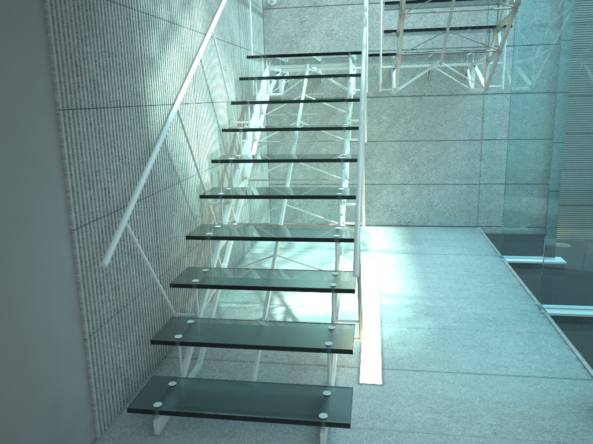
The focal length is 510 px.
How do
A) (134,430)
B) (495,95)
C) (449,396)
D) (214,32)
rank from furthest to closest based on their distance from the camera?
(495,95)
(214,32)
(449,396)
(134,430)

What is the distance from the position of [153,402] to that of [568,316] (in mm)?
1974

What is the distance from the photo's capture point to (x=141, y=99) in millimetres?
2244

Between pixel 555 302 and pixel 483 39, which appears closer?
pixel 555 302

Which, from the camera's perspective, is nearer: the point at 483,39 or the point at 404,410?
the point at 404,410

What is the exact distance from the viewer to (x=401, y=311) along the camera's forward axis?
2975mm

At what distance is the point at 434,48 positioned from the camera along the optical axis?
4.52 m

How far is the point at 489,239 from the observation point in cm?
425

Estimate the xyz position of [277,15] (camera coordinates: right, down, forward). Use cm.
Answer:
(-17, -171, 465)

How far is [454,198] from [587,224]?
8.07ft

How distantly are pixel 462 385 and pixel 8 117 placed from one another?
1.99 m

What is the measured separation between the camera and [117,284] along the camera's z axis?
2.06 m

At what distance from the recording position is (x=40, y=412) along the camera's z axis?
160 centimetres

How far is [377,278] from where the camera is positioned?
3520 millimetres

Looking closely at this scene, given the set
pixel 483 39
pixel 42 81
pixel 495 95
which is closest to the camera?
pixel 42 81

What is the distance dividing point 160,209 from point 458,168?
3.12 m

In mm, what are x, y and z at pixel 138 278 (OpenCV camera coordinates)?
(-687, 325, 2228)

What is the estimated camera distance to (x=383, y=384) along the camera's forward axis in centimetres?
223

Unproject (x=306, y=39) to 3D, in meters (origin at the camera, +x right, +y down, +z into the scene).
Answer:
(0.09, -1.50, 4.66)

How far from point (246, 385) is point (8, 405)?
871mm

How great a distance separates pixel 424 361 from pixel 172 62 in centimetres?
192

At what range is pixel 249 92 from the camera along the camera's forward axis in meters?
4.21

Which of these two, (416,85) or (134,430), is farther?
(416,85)
